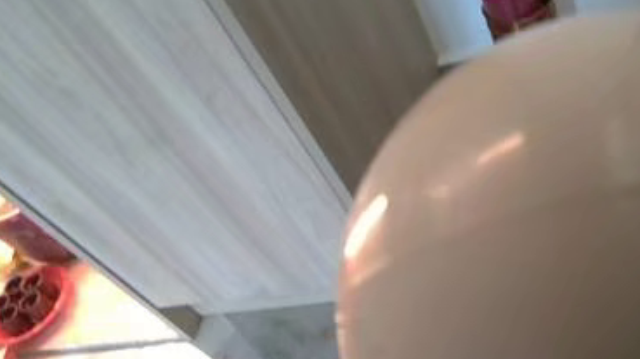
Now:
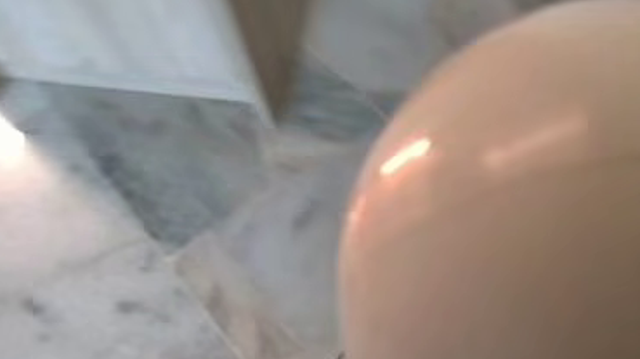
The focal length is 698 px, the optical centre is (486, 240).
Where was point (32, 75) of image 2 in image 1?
[219, 310]
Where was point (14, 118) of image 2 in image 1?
[210, 351]
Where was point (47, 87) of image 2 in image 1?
[232, 317]
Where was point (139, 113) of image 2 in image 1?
[309, 324]
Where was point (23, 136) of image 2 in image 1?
out of view
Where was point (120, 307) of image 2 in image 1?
out of view
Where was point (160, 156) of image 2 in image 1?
out of view
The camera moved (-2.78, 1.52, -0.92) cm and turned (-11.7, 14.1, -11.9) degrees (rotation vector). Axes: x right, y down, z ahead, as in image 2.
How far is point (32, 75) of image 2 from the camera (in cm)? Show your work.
In image 1: (219, 310)
Lens distortion: too large to triangulate
Depth by eye ≈ 88.4 cm
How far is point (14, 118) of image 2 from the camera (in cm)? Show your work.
In image 1: (210, 351)
Lens distortion: too large to triangulate
Depth by eye ≈ 89.7 cm
